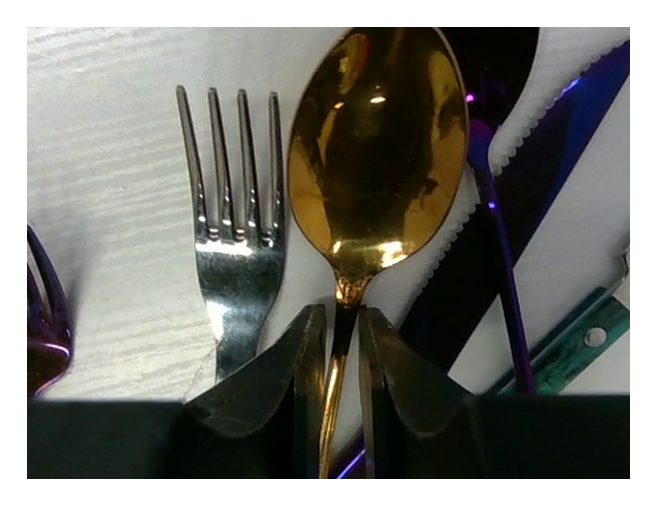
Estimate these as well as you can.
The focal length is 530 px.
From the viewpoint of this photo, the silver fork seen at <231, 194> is 13.8 cm away.
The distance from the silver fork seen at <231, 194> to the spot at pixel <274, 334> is 4.2 cm.
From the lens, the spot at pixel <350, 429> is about 16.4 cm away.
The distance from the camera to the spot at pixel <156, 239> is 14.2 cm.
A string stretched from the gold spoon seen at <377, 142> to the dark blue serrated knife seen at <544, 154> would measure 4.6 cm.
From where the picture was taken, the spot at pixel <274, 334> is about 15.2 cm away.
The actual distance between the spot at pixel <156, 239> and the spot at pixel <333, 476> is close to 9.2 cm.
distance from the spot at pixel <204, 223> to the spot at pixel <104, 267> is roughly 3.1 cm
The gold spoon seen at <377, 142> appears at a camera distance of 12.3 cm.
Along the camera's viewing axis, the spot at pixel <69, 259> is 14.3 cm out.
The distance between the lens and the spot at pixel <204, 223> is 14.0 cm.
